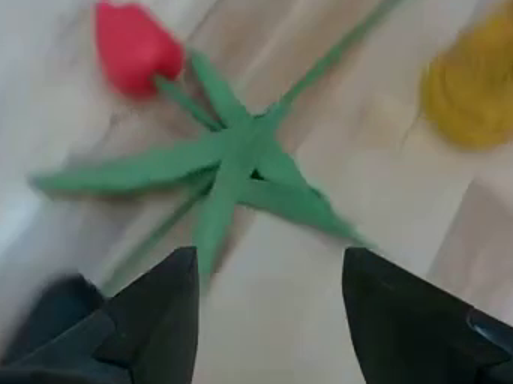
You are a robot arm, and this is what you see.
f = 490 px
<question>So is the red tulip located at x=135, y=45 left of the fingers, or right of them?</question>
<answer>Left.</answer>
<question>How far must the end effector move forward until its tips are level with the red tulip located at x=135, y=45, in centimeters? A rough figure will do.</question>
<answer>~12 cm.</answer>
